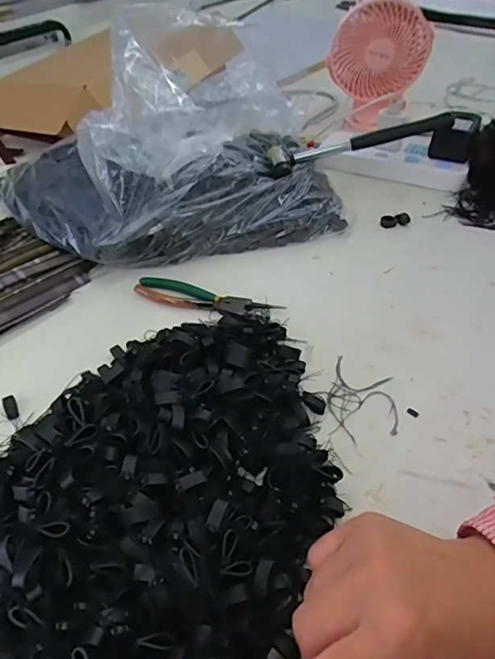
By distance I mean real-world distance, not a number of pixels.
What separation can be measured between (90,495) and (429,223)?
1.671 ft

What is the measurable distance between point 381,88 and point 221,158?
0.334 meters

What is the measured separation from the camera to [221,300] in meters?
0.511

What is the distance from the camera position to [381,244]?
1.920 feet

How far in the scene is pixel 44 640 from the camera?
0.871ft

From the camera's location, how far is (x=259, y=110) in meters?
0.666

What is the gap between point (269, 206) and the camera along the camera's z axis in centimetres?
58.4

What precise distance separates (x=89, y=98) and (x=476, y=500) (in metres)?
0.714

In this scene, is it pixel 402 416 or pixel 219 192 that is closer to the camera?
pixel 402 416

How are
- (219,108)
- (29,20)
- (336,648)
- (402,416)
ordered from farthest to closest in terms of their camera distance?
(29,20)
(219,108)
(402,416)
(336,648)

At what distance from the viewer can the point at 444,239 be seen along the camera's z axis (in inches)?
23.06

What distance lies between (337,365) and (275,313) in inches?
3.61

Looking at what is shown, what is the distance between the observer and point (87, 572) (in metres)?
0.293

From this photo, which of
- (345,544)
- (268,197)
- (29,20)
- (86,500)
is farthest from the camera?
(29,20)

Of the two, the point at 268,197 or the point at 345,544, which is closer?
the point at 345,544

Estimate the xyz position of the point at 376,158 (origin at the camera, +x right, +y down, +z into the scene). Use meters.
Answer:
(0.186, -0.248, 0.686)

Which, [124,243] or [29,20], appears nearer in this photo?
[124,243]

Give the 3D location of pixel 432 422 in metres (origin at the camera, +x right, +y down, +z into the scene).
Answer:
(0.153, 0.077, 0.397)

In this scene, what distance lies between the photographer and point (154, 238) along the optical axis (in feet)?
1.757

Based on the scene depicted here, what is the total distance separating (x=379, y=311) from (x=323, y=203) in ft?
0.568

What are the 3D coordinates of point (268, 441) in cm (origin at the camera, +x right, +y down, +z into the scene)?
(1.7, 8.8, 37.5)

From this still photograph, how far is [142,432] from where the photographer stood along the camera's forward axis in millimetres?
341

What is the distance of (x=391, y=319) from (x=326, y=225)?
16.3 cm
